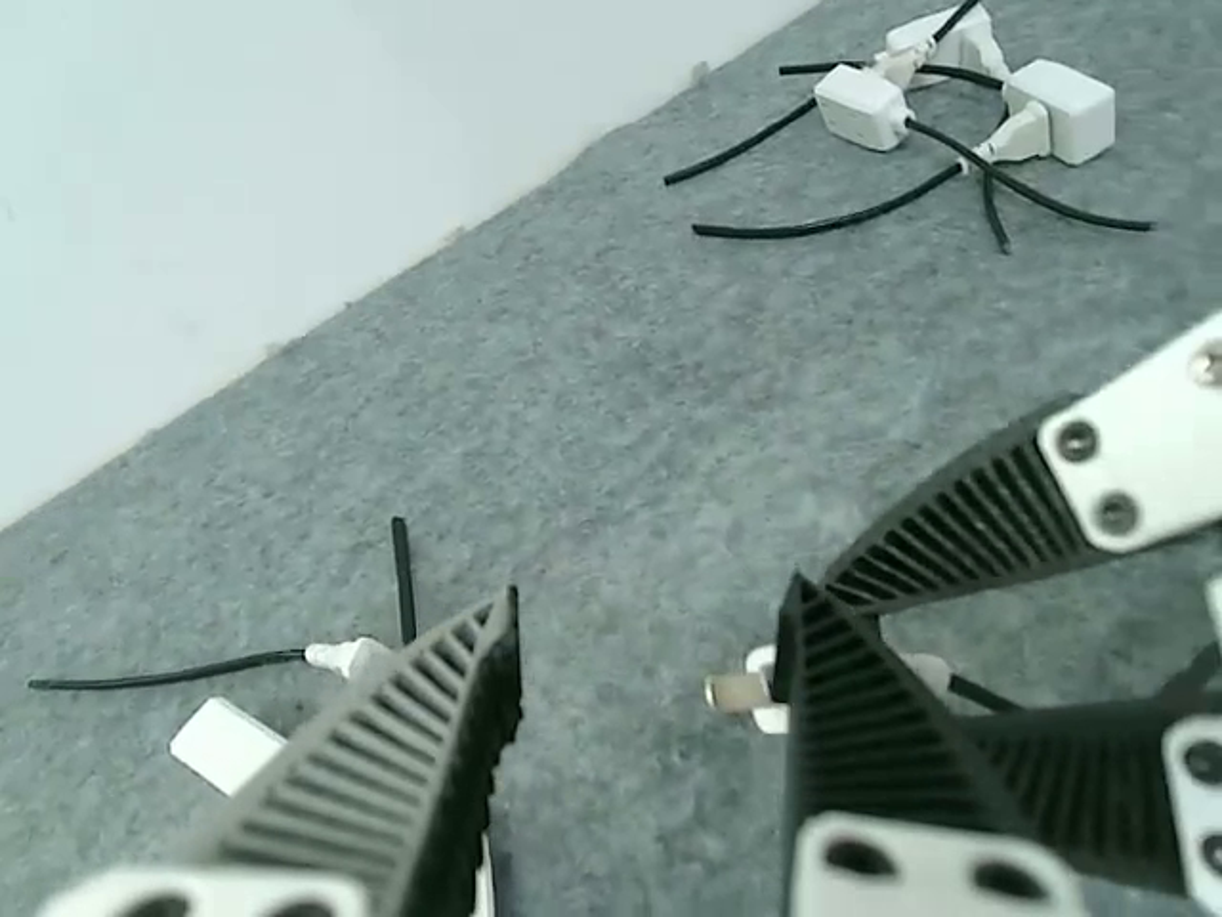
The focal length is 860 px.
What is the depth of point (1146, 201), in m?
0.35
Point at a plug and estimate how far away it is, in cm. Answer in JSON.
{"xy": [863, 106], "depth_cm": 41.9}
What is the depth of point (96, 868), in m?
0.28
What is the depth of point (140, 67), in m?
0.38
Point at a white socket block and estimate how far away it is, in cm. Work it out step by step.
Pixel: (1079, 104)
Endpoints: (1027, 66), (1108, 147)
Size in pixels = sqrt((1108 - 1027)^2 + (147 - 66)^2) = 115 px
Real size: about 5.2 cm
Depth = focal length * real size / size in pixels = 860 * 5.2 / 115 = 38.9 cm
